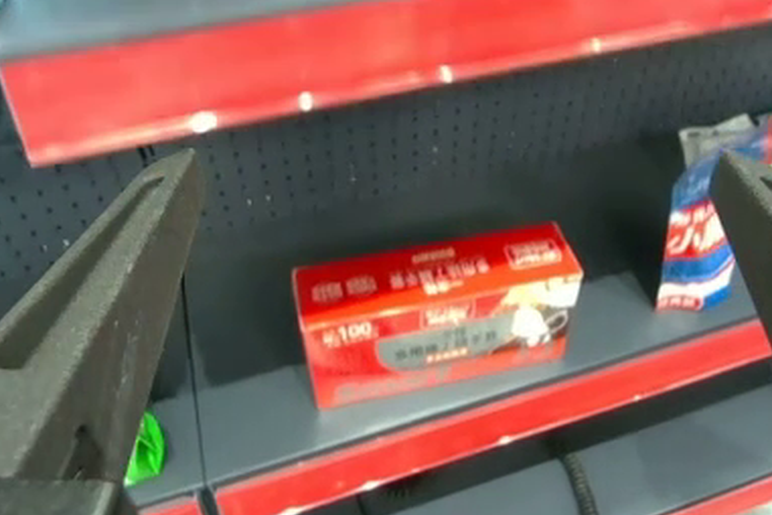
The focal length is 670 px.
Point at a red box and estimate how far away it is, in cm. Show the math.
Position in the image: (438, 317)
Edges: (303, 340), (581, 284)
Apparent size = sqrt((581 - 303)^2 + (340 - 284)^2) = 284 px
Physical size: about 23.8 cm
Depth = focal length * physical size / apparent size = 670 * 23.8 / 284 = 56.1 cm
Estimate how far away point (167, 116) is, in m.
0.288
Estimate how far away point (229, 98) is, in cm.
29.2
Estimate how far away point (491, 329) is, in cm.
58.1
